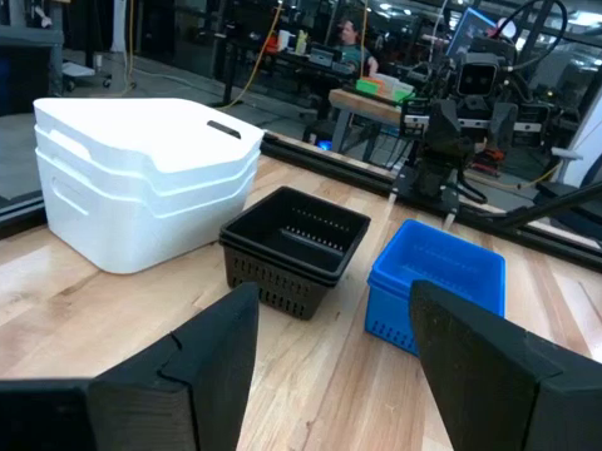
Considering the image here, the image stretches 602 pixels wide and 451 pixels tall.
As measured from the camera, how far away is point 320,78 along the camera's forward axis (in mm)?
3645

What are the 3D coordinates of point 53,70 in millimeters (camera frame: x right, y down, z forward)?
(-1926, -1203, 3115)

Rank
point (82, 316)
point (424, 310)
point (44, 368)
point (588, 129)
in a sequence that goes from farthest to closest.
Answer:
point (588, 129) → point (82, 316) → point (44, 368) → point (424, 310)

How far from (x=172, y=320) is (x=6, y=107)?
134.40 inches

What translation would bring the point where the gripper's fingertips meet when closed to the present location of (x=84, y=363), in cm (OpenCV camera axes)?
(-15.8, 7.5, 16.5)

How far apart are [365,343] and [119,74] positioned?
4.53 metres

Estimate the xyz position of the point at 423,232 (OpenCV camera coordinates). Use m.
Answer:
(0.141, 0.008, 0.469)

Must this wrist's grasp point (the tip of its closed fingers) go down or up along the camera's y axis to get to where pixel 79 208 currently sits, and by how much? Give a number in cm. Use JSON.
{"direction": "up", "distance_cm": 3.5}

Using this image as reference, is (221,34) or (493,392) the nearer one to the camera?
(493,392)

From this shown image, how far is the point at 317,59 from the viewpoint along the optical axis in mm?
3554

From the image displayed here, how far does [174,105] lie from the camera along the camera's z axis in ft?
1.60

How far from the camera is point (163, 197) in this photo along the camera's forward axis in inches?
13.99

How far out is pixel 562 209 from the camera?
0.67 m

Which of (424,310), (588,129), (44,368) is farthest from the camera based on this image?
(588,129)

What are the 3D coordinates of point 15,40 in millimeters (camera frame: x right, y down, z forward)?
(-2030, -1316, 2846)

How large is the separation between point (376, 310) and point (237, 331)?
0.31 meters

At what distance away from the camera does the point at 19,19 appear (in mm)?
3031

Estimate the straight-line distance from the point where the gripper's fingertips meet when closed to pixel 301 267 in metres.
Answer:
0.23

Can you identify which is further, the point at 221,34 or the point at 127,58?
the point at 127,58

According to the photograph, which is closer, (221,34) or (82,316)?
(82,316)

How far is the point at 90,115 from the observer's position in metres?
0.41

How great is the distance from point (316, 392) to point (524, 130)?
43.8 cm

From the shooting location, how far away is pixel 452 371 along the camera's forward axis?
0.08 meters

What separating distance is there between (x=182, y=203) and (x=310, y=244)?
0.559ft

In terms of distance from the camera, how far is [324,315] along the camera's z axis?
15.52 inches

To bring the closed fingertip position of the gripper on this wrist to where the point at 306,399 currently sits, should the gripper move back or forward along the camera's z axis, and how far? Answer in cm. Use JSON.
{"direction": "forward", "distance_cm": 18.7}

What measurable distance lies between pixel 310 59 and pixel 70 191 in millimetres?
3516
